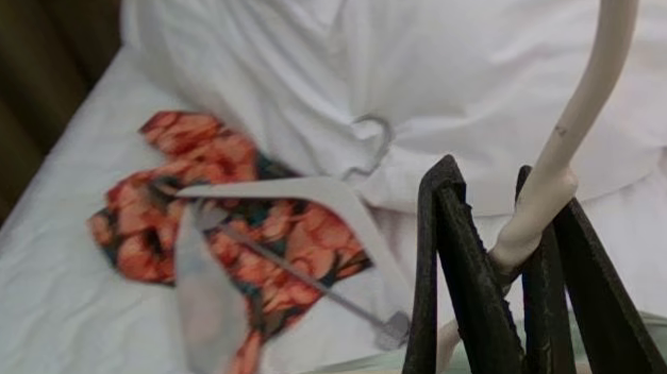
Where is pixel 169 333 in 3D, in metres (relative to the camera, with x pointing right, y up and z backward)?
(-0.200, -0.184, -0.895)

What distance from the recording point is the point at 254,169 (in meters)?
0.999

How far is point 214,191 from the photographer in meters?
0.987

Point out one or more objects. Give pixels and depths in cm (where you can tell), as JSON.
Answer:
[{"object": "orange-red floral garment", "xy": [302, 237], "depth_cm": 92.5}, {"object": "thicker white hanger", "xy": [280, 193]}]

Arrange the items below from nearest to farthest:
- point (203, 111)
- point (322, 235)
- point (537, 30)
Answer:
1. point (537, 30)
2. point (322, 235)
3. point (203, 111)

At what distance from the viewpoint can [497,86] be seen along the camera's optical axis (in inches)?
31.78

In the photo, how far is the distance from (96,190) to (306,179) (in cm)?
35.4

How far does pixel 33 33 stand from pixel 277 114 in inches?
44.65

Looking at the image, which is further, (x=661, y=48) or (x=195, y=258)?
(x=195, y=258)

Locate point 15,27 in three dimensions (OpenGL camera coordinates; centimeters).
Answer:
(-75.3, 38.4, -181.2)

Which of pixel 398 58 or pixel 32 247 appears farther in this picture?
pixel 32 247

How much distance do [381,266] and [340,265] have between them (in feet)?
0.238

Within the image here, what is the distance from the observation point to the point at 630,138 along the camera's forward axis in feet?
2.681

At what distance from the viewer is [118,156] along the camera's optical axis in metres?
1.137

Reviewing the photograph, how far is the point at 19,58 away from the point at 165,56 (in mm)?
856

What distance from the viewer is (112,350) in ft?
2.934

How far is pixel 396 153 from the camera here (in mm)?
887

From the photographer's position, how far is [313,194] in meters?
0.919
